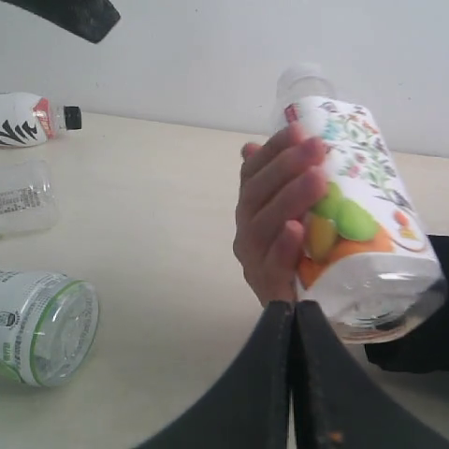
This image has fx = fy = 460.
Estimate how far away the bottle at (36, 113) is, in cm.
59.1
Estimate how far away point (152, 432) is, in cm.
29.0
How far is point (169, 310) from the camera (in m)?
0.380
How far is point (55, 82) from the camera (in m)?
0.721
